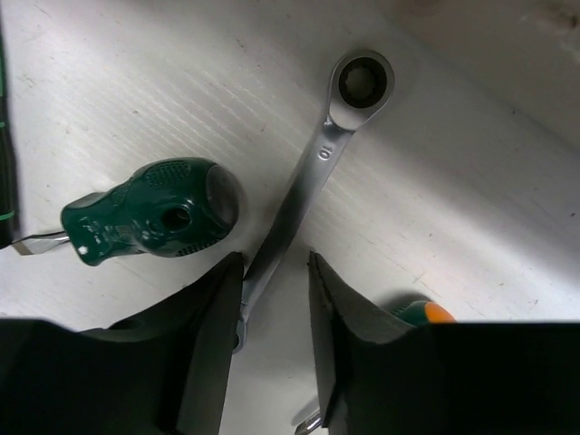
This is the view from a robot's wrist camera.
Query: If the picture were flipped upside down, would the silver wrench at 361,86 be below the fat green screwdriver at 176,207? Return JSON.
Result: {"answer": "yes"}
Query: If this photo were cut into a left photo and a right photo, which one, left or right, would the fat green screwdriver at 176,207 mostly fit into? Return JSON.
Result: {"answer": "left"}
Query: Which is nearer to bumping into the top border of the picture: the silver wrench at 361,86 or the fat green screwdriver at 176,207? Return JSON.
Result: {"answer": "the silver wrench"}
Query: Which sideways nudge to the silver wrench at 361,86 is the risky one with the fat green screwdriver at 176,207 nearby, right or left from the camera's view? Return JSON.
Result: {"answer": "left"}
